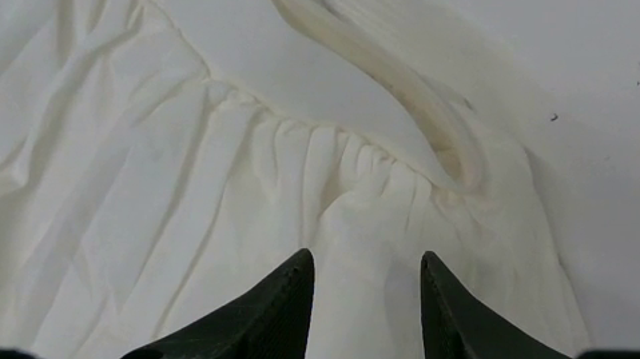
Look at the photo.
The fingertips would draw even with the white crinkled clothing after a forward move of 2.2 inches.
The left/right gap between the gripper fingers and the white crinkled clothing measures 3.1 inches to the left.
